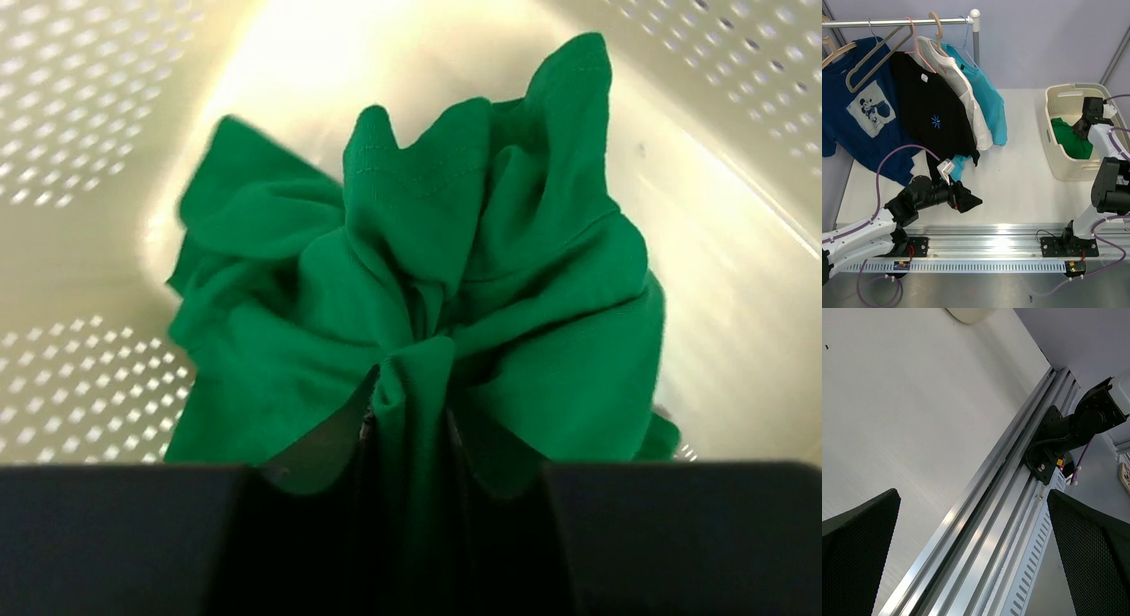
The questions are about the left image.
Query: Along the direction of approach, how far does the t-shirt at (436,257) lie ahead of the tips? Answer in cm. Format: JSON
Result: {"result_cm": 3.0}
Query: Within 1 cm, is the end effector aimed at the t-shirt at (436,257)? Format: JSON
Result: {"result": false}
